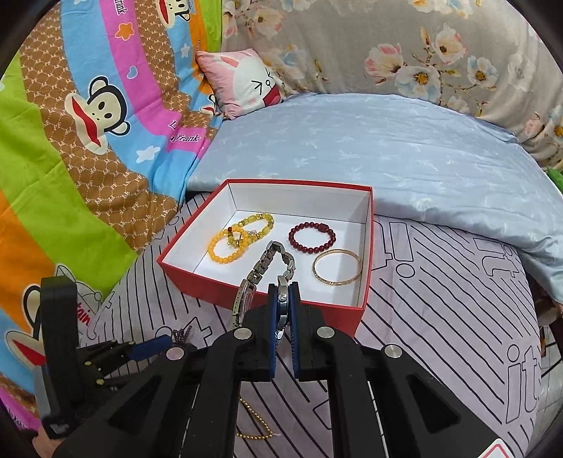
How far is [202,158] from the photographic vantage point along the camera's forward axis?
19.56 inches

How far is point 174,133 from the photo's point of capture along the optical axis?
0.506 m

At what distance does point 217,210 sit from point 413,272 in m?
0.299

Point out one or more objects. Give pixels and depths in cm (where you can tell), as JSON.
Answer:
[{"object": "gold bangle", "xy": [337, 266]}, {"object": "silver metal watch", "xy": [283, 298], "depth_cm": 10.9}, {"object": "light blue quilt", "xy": [387, 152], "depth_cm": 41.1}, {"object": "dark red bead bracelet", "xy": [311, 238]}, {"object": "red box", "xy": [218, 285], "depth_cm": 19.9}, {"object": "cartoon blanket", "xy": [88, 123]}]

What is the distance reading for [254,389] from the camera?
17.4 centimetres

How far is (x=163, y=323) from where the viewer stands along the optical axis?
9.25 inches

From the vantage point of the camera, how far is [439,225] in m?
0.285

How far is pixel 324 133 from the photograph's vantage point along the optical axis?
20.23 inches

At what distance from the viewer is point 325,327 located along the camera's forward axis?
81 mm

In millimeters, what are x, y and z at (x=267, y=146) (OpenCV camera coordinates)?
(-36, -217, 489)

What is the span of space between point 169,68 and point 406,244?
81.1 centimetres

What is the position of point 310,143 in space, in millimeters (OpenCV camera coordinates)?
(64, -215, 470)

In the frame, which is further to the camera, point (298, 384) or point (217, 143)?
point (217, 143)

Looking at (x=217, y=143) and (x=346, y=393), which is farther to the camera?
(x=217, y=143)

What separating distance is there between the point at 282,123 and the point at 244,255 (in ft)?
1.610

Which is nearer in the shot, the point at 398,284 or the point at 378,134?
the point at 398,284

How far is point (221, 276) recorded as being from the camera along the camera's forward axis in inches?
11.07

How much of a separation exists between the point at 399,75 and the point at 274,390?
112.3 centimetres
